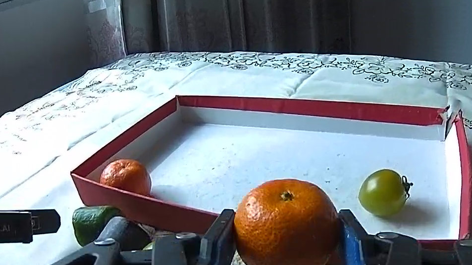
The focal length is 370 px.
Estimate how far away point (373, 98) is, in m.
0.479
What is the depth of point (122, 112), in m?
0.491
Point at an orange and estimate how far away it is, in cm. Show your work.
Position in the image: (285, 220)
Endpoints: (235, 236), (338, 223)
Size in the image = √((338 − 235)² + (236 − 223)²) = 104 px
True size ≈ 3.3 cm
Distance = focal length × true size ÷ size in the image = 370 × 3.3 ÷ 104 = 11.7 cm
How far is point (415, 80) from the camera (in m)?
0.529
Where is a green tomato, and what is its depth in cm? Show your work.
Position in the image: (384, 192)
Endpoints: (373, 214), (395, 171)
Size in the image = √((395 − 373)² + (214 − 171)²) = 48 px
True size ≈ 3.5 cm
Distance = focal length × true size ÷ size in the image = 370 × 3.5 ÷ 48 = 27.0 cm
